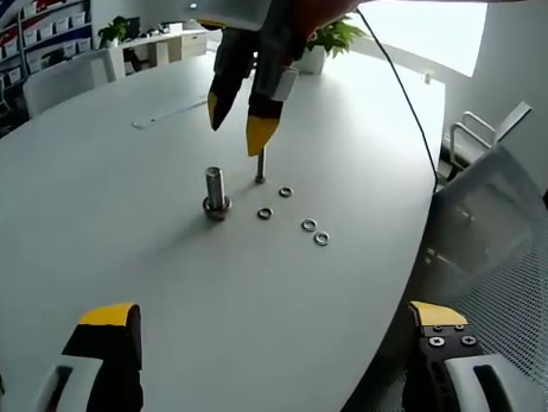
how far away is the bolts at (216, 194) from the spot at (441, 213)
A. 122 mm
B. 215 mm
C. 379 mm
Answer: C.
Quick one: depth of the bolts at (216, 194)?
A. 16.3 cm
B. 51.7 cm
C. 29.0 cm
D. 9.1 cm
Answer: C.
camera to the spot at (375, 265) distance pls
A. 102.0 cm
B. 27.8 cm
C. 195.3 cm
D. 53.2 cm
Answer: B.
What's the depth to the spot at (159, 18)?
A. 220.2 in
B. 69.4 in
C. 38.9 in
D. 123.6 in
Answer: D.
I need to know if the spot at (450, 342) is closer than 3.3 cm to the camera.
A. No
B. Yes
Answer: A.
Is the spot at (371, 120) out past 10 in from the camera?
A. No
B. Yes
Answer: B.
